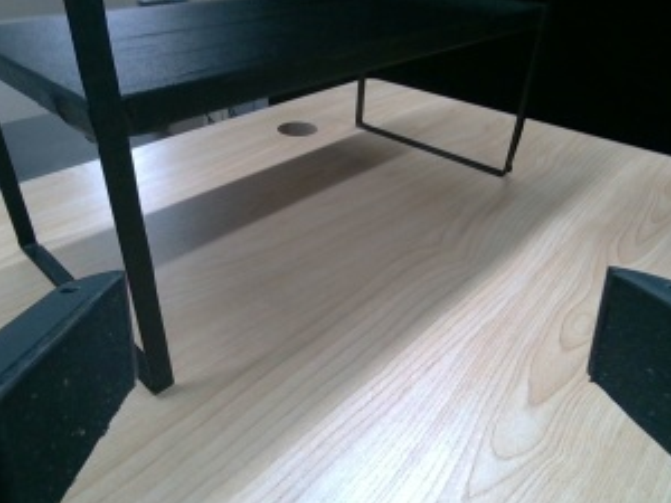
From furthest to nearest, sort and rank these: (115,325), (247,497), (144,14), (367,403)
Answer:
1. (144,14)
2. (367,403)
3. (247,497)
4. (115,325)

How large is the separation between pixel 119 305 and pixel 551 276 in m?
0.45

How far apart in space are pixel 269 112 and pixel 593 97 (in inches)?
24.07

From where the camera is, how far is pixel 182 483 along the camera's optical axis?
0.27 metres

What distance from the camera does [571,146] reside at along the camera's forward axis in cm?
76.8

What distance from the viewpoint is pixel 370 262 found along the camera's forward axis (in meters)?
0.47

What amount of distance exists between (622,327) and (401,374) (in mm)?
272

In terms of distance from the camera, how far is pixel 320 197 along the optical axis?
0.58 meters

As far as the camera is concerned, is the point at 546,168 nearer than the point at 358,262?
No

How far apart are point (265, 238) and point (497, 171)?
13.65 inches

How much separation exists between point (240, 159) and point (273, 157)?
4.6cm

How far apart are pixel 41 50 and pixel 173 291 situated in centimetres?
20.4

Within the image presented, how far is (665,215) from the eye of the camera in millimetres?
586

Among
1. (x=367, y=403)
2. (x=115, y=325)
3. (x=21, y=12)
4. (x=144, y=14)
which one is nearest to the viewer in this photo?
(x=115, y=325)

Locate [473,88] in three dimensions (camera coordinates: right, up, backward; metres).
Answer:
(0.291, 0.348, -1.054)

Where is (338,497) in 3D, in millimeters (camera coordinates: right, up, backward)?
(1, -138, -269)

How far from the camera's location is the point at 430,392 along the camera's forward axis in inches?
13.32

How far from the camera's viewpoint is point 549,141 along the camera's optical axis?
78.3 centimetres

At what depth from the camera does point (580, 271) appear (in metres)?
0.48

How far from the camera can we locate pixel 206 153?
0.67 meters

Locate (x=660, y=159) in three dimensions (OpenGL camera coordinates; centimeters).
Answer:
(48.1, 13.6, -74.5)

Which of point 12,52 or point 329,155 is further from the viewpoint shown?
point 329,155

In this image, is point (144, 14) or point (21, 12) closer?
point (144, 14)
